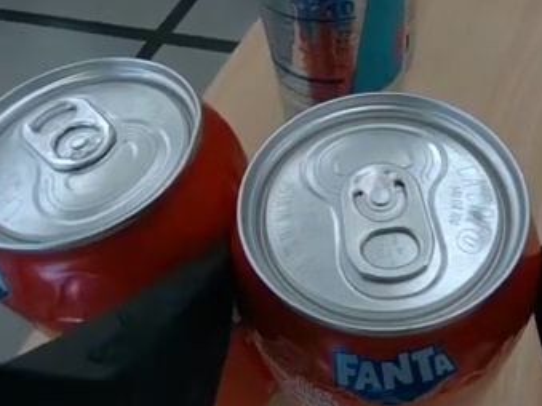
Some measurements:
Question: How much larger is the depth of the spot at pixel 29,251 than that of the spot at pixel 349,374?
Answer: 3 cm

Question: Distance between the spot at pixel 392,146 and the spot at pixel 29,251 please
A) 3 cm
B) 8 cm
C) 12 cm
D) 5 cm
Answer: B)

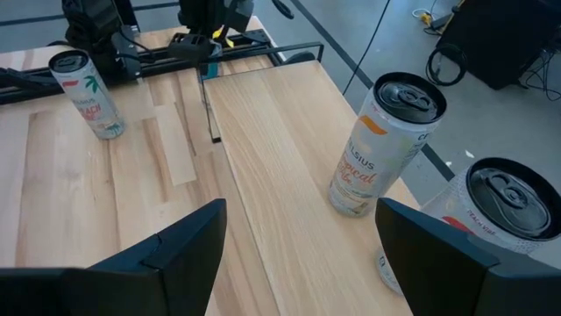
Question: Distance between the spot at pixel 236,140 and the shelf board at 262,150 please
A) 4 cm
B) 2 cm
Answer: A)

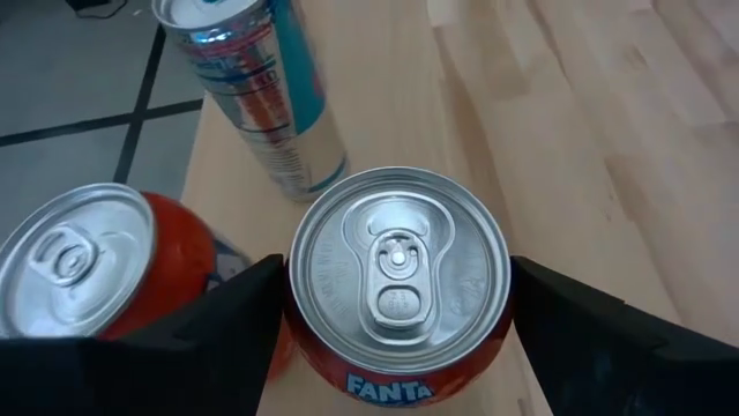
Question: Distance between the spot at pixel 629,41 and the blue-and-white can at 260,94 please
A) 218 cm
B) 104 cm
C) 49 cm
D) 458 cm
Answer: C)

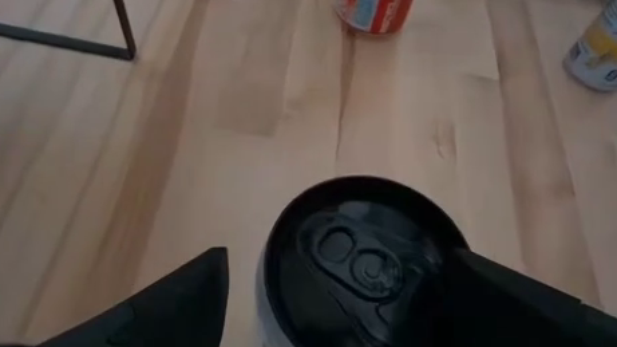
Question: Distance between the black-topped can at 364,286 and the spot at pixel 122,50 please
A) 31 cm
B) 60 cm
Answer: A)

